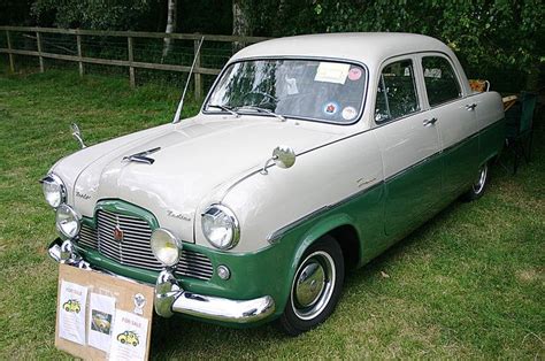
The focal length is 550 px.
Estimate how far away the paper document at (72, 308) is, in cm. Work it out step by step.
Opposite edges: (73, 283), (70, 341)
Real span ≈ 31.9 cm
Span in pixels = √((73 − 70)² + (341 − 283)²) = 58 px
Depth = focal length × real span / span in pixels = 550 × 31.9 / 58 = 302.5 cm
